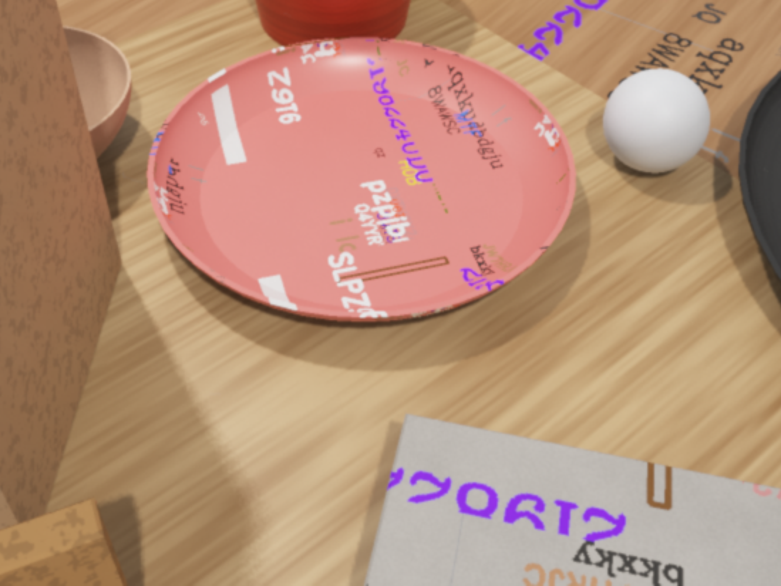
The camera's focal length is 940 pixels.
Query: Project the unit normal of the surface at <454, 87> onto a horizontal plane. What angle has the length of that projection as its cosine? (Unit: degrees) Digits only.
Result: 51
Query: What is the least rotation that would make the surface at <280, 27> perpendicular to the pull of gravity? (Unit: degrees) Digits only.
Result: 82
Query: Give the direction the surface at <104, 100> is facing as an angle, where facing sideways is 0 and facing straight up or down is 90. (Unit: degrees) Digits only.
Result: 39
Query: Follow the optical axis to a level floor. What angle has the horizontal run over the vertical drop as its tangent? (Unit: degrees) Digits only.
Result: 42
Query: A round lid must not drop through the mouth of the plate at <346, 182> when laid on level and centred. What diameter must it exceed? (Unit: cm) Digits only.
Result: 15
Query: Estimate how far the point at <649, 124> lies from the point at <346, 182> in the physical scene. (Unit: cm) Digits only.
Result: 12
